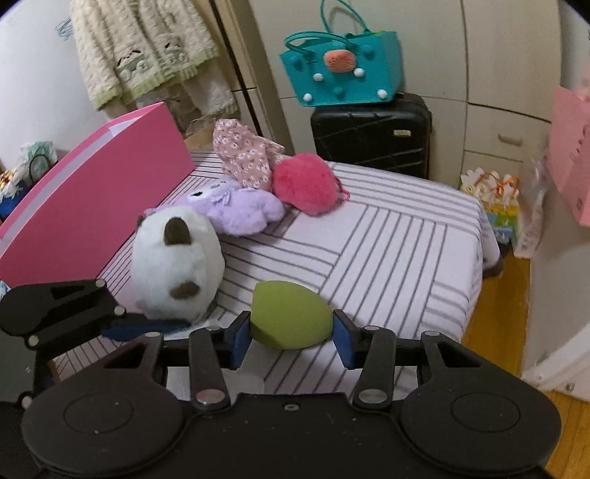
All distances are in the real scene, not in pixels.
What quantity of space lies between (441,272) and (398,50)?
77.3 cm

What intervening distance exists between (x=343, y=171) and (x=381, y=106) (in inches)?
21.05

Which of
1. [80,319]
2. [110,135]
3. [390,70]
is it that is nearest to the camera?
[80,319]

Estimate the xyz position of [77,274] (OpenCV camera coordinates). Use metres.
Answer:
(-0.230, 0.021, 0.231)

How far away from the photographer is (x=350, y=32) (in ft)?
2.055

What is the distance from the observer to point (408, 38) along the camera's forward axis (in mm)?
572

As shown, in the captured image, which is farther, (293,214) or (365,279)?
(293,214)

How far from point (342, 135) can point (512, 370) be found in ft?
2.885

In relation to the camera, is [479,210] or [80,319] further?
[479,210]

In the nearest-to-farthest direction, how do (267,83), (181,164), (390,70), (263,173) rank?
(263,173), (181,164), (390,70), (267,83)

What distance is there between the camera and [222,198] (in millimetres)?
212

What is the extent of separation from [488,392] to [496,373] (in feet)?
0.039

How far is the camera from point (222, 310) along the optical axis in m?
0.190

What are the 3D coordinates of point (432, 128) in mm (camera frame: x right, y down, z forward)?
(484, -431, 777)

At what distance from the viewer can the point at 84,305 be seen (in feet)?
0.436

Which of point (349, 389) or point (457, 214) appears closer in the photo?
point (349, 389)

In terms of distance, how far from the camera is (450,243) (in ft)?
0.589

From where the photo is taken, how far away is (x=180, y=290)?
6.01 inches

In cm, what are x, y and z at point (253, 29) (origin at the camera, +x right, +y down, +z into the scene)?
(-16.2, -96.5, 87.1)

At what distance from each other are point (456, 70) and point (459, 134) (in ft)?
0.771

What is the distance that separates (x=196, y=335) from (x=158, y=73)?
105.3 cm

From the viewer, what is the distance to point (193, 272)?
15.7 centimetres

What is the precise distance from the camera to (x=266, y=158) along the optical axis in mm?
221
